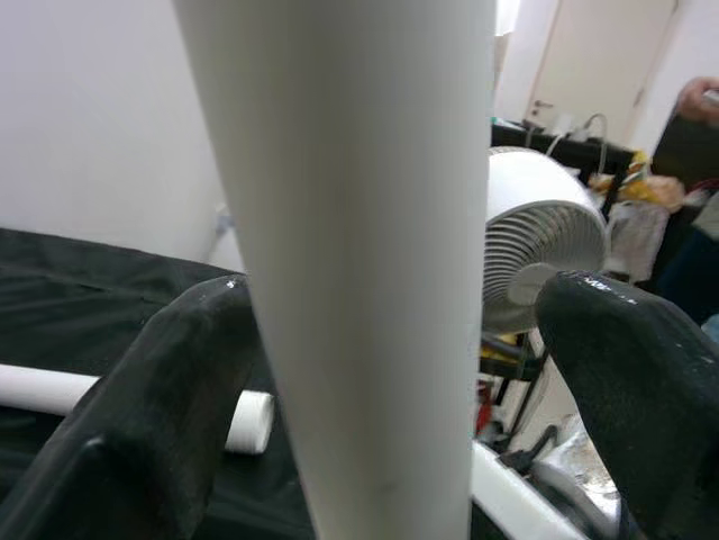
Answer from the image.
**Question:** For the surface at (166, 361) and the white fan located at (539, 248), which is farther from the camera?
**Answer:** the white fan located at (539, 248)

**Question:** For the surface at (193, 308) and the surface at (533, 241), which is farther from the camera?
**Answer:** the surface at (533, 241)

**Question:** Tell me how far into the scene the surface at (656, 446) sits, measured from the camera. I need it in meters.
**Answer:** 0.065 m

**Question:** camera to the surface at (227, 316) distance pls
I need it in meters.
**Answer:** 0.076 m

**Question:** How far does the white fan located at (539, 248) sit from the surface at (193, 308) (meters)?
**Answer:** 0.587 m

